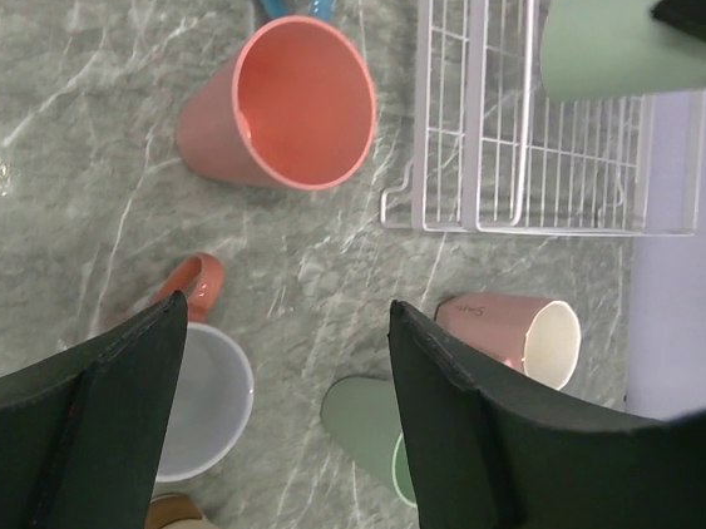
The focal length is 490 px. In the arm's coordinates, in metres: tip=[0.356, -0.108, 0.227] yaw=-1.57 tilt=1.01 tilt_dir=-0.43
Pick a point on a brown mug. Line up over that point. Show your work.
Brown mug: pixel (524, 335)
Going straight down, the gripper lands at: (122, 273)
Gap right in the image ≈ 0.287 m
Gap up in the image ≈ -0.049 m
Image right, in the arm's axes = (cos(yaw), sin(yaw)) = (cos(-1.57), sin(-1.57)) = (0.001, -1.000)
Image up, in the arm's axes = (-sin(yaw), cos(yaw)) = (1.000, 0.001)
Move = gap right × image right + gap up × image up = 0.287 × (0.001, -1.000) + (-0.049) × (1.000, 0.001) = (-0.049, -0.287) m
Goal = tip + move = (0.356, -0.108) + (-0.049, -0.287) = (0.307, -0.395) m
Length of the move = √((-0.049)² + (-0.287)²) = 0.291 m
Lined up to begin with (within 0.02 m)? 0.291 ≥ 0.02, so no
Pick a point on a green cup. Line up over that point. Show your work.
Green cup: pixel (605, 49)
Going straight down, the gripper lands at: (122, 273)
Gap right in the image ≈ 0.276 m
Gap up in the image ≈ 0.158 m
Image right, in the arm's axes = (cos(yaw), sin(yaw)) = (cos(-1.57), sin(-1.57)) = (0.001, -1.000)
Image up, in the arm's axes = (-sin(yaw), cos(yaw)) = (1.000, 0.001)
Move = gap right × image right + gap up × image up = 0.276 × (0.001, -1.000) + 0.158 × (1.000, 0.001) = (0.158, -0.276) m
Goal = tip + move = (0.356, -0.108) + (0.158, -0.276) = (0.514, -0.384) m
Length of the move = √(0.158² + (-0.276)²) = 0.318 m
Lined up to begin with (within 0.02 m)? 0.318 ≥ 0.02, so no
